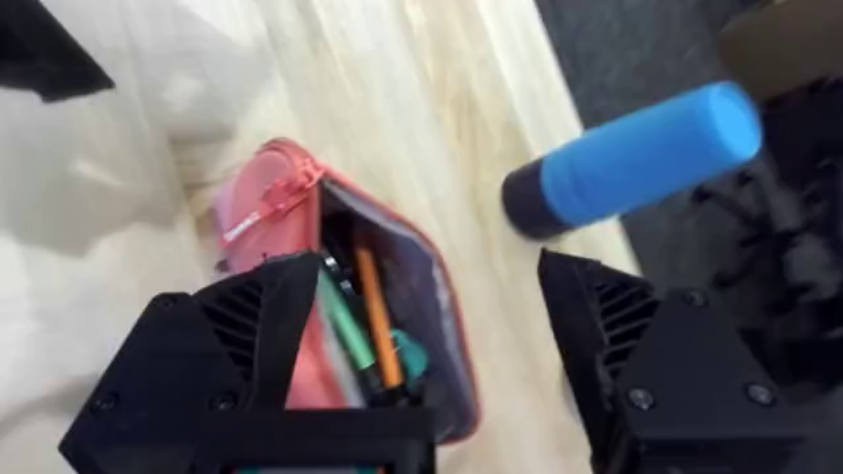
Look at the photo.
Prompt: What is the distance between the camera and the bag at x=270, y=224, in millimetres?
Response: Around 264 mm.

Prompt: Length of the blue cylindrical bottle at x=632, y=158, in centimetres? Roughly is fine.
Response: I'd put the blue cylindrical bottle at x=632, y=158 at 20 cm.

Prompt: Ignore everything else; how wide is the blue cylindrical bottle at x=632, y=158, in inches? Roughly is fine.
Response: It measures about 3 in.

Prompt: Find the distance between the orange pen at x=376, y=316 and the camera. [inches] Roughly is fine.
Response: Roughly 12 in from the viewpoint.

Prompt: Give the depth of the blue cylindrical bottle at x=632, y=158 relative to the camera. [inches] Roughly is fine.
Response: 13 in from the camera.

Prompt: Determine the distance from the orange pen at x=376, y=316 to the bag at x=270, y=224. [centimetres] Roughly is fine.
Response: Estimated: 10 cm.

